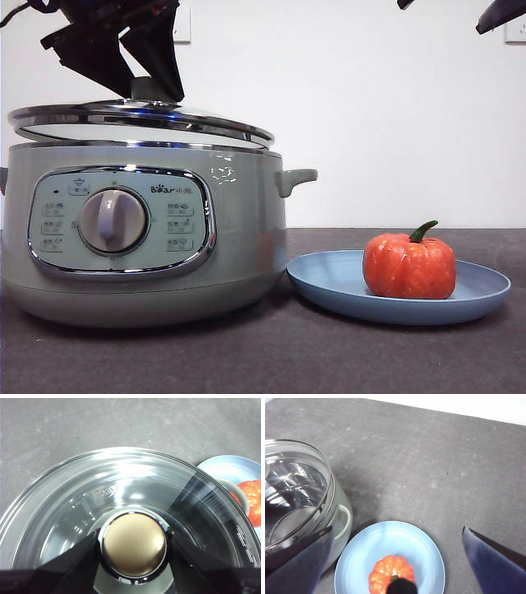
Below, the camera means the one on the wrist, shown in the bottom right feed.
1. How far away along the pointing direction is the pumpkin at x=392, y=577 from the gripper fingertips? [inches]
4.4
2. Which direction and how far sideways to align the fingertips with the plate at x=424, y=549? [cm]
5.2 to the right
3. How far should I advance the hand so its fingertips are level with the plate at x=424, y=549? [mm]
192
